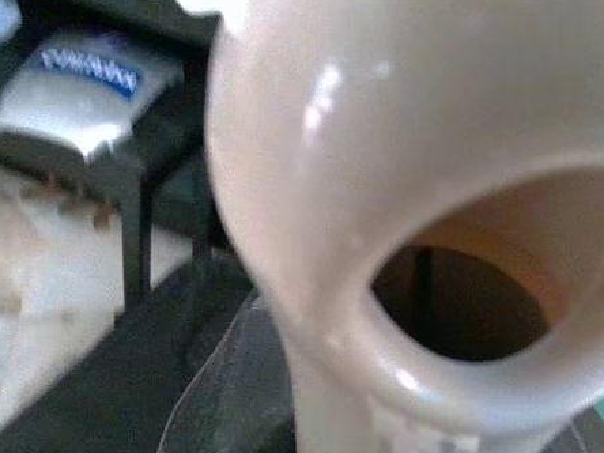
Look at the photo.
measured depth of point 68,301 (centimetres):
106.5
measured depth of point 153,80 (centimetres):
78.8
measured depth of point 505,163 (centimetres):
5.5
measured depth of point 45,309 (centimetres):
104.0
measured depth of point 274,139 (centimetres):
6.1
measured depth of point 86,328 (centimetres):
102.2
